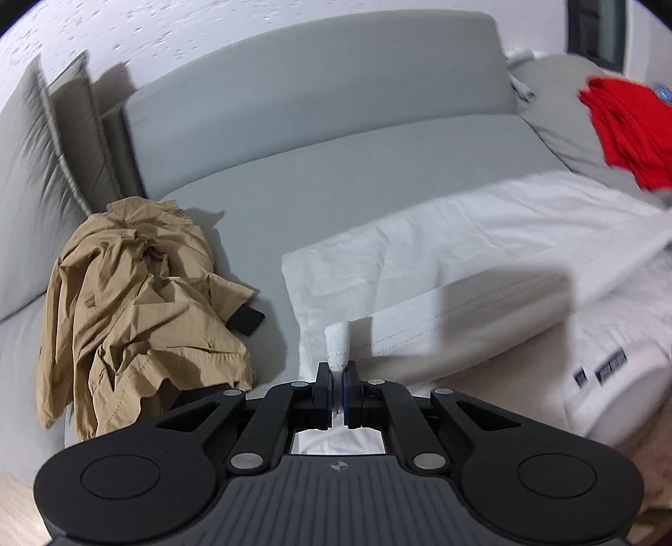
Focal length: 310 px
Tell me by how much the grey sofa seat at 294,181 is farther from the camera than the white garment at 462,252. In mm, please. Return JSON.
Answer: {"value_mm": 177}
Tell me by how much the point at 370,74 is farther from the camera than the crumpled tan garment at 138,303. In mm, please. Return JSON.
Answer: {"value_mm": 282}
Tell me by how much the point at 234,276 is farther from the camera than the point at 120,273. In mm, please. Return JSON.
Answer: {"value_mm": 88}
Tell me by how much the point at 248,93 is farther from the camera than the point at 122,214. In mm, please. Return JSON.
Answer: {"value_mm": 135}
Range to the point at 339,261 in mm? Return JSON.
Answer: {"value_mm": 297}
